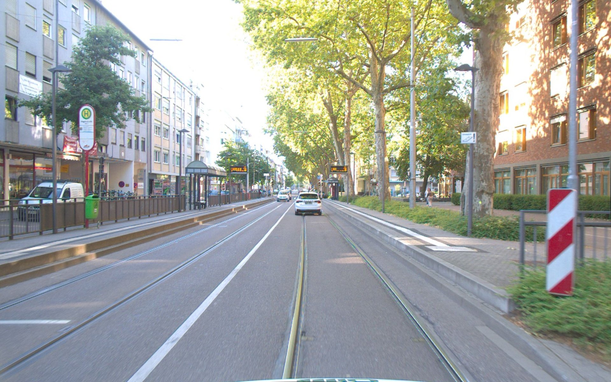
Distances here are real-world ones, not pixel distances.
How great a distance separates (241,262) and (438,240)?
482 cm

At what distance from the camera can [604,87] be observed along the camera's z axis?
28.3 meters

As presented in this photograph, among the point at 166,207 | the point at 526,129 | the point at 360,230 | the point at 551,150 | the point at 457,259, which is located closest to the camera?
the point at 457,259

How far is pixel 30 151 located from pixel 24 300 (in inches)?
957

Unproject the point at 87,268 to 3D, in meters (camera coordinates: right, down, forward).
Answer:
(-4.29, 1.48, 9.90)

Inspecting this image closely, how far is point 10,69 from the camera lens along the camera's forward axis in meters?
28.4

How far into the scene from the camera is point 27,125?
3036 centimetres

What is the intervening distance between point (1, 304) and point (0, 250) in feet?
15.1

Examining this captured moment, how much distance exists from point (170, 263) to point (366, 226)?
9700 millimetres

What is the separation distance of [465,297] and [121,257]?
795 cm

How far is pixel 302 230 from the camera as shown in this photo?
1973 cm

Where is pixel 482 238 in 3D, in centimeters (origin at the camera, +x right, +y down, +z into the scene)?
(447, 126, 1332)

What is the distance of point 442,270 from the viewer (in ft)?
28.7

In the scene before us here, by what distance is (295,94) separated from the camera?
58.0m

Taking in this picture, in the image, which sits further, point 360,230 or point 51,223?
point 360,230

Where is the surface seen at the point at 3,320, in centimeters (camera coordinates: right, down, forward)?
(-357, 146, 596)

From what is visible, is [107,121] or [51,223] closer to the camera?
[51,223]

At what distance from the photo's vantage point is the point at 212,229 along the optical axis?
20395 millimetres

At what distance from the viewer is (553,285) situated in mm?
5161

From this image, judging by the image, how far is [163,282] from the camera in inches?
342

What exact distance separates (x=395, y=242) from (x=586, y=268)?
751 centimetres

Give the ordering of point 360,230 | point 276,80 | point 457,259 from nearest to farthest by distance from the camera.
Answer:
1. point 457,259
2. point 360,230
3. point 276,80
